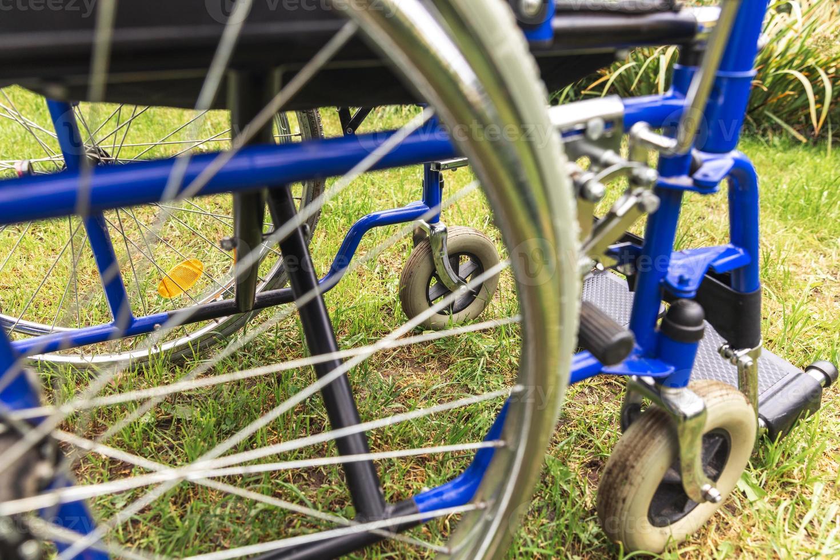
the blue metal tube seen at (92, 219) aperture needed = 23 mm
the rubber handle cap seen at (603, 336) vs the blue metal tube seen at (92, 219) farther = the blue metal tube
